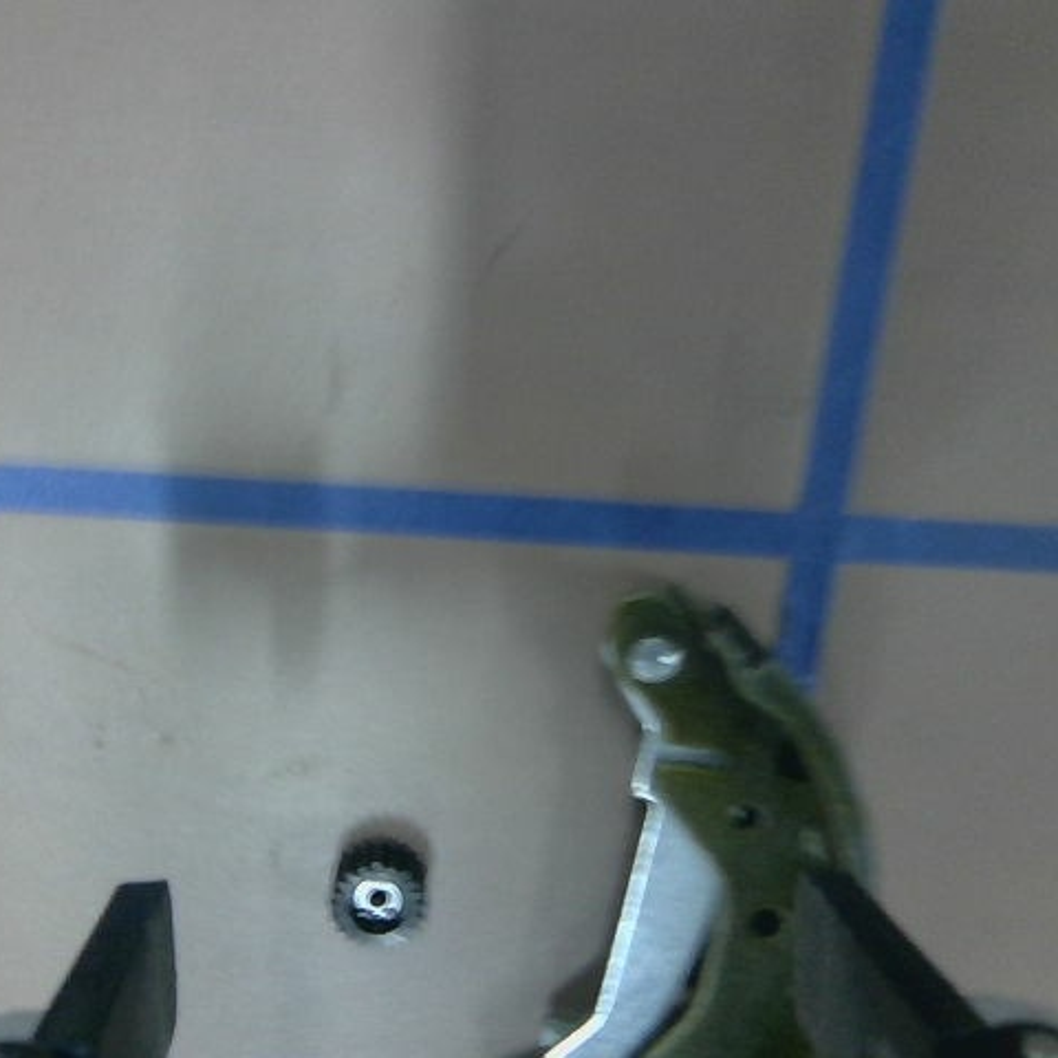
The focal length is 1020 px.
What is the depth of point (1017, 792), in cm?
24.7
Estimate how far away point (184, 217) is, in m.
0.221
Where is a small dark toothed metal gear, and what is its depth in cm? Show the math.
Pixel: (380, 887)
Opposite edges: (333, 891), (424, 891)
Size in pixels = 424 − 333 = 91 px
Physical size ≈ 2.2 cm
Depth = focal length × physical size / size in pixels = 1020 × 2.2 / 91 = 24.7 cm
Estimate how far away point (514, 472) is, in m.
0.232
